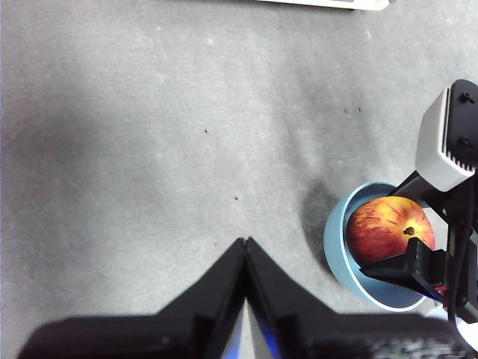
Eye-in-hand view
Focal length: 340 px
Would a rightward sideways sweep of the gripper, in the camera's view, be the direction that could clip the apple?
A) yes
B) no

A)

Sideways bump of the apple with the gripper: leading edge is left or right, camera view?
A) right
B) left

A)

